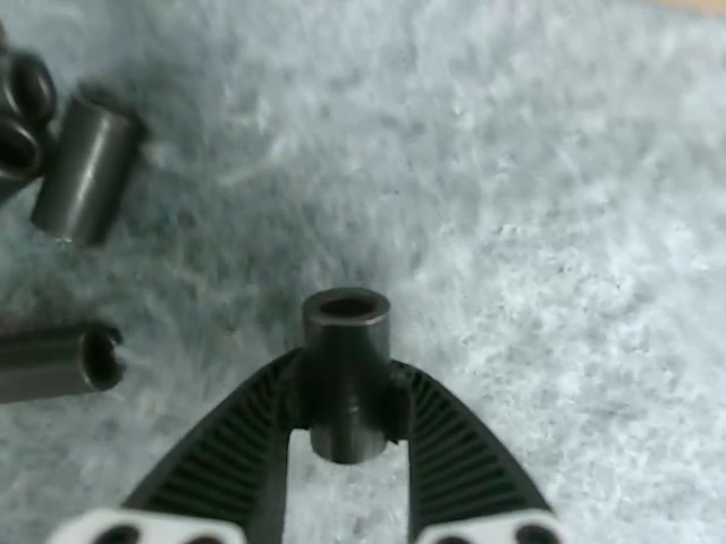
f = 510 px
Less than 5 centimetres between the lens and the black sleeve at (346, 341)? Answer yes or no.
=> No
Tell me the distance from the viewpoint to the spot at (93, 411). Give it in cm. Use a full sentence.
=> Along the camera's viewing axis, the spot at (93, 411) is 15.1 centimetres out.
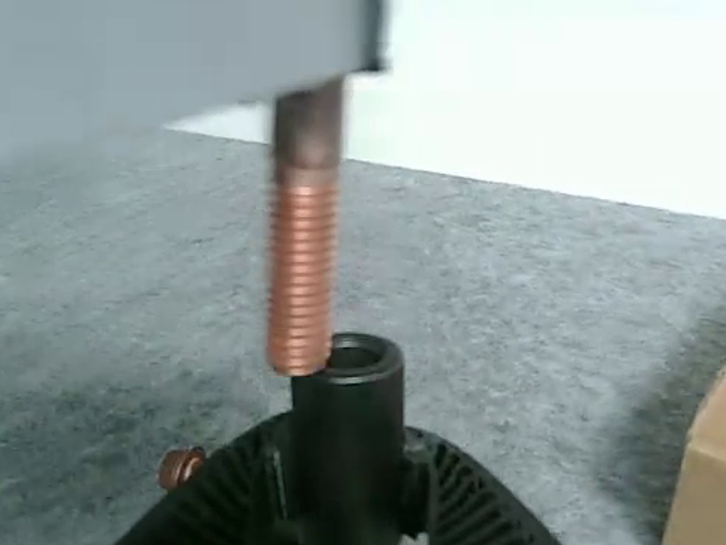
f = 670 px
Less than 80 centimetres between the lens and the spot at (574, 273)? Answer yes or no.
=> Yes
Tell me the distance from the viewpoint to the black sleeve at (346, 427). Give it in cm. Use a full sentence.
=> Along the camera's viewing axis, the black sleeve at (346, 427) is 10.6 centimetres out.
